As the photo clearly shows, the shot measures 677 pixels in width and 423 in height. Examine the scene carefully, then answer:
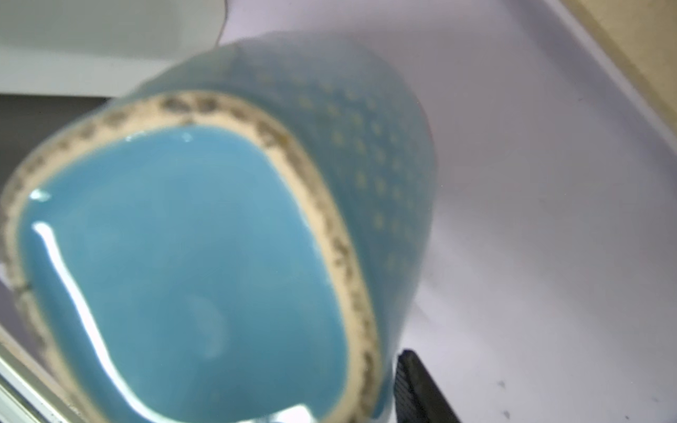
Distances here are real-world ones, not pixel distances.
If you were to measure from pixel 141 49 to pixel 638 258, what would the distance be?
189mm

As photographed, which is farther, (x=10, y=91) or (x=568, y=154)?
(x=568, y=154)

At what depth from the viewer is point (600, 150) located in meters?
0.129

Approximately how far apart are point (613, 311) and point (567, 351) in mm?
24

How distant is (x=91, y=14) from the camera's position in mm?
84

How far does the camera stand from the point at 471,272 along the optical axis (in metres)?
0.151

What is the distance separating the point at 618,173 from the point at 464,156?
2.15 inches

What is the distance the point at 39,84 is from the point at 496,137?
146 mm

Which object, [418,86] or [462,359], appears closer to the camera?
[418,86]

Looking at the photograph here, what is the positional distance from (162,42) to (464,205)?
12.3 cm

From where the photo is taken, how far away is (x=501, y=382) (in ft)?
0.536

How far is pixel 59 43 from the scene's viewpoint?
0.267 ft

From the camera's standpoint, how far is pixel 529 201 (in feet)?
0.454

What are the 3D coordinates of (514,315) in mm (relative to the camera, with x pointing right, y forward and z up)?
(73, 154, -40)

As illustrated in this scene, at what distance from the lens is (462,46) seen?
125 millimetres

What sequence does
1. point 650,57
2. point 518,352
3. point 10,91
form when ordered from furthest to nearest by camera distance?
point 518,352
point 650,57
point 10,91

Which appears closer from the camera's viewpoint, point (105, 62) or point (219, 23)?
point (105, 62)

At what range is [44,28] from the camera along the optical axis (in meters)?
0.076

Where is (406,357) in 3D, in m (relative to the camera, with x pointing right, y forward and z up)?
(0.015, 0.084, -0.030)

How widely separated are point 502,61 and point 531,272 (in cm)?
7.8

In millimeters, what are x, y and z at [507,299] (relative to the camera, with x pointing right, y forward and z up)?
(69, 152, -33)

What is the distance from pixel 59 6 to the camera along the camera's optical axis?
76mm

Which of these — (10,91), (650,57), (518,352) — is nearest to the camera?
(10,91)
